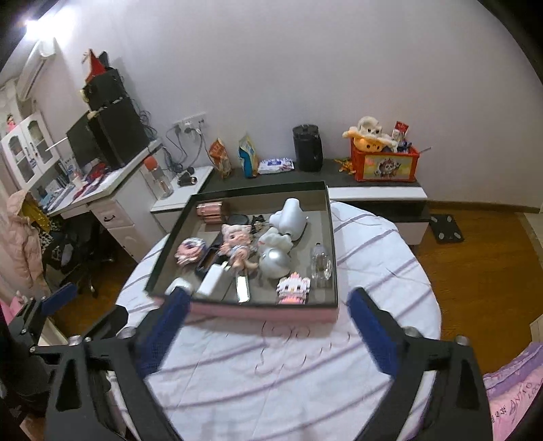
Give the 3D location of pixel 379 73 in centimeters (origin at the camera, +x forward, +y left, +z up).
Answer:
(69.2, -54.9, 78.0)

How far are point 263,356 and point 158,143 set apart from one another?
4.430 ft

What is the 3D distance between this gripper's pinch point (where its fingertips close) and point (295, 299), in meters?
0.14

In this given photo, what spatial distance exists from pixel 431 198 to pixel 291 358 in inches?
59.66

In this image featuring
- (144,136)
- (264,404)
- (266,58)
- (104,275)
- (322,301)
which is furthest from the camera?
(104,275)

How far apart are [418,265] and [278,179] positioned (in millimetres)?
874

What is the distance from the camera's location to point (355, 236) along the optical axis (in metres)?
0.33

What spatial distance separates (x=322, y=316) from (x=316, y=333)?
2.9 cm

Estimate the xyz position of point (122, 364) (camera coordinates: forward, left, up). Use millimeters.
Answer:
(50, 52, -47)

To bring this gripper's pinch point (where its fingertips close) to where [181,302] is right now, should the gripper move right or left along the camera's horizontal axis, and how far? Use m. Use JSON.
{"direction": "left", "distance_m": 0.045}

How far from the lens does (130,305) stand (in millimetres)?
323

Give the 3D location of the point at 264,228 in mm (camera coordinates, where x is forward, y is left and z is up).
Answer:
(389, 6, 7)

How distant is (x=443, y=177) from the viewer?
100.0cm

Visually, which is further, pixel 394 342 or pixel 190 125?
pixel 190 125

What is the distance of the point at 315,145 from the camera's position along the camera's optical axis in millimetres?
922

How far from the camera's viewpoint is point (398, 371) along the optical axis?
0.05 meters

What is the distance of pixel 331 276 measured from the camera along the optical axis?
27.9 cm

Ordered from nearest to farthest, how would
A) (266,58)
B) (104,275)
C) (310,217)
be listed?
1. (310,217)
2. (266,58)
3. (104,275)

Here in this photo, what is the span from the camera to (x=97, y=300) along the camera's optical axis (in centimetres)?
125.4

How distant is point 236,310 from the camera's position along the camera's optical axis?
247 millimetres

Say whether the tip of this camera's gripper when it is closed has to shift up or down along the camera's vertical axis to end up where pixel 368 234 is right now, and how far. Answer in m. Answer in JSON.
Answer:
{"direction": "up", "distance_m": 0.034}

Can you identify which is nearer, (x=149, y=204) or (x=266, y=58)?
(x=266, y=58)

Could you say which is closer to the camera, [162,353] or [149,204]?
[162,353]

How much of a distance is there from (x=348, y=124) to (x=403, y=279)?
96.5 cm

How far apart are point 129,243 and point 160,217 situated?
275mm

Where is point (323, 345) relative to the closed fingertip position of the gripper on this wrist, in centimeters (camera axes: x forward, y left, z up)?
(10.1, -6.9, -10.6)

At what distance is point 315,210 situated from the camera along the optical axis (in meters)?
0.39
